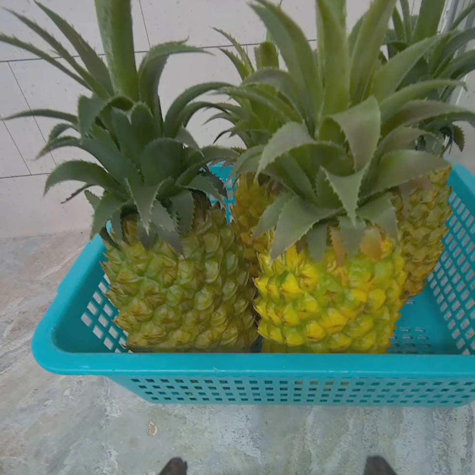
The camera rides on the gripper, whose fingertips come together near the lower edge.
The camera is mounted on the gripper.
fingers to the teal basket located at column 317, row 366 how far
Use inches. 3.7
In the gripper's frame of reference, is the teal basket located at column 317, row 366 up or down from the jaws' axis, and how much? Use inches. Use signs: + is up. -1.3
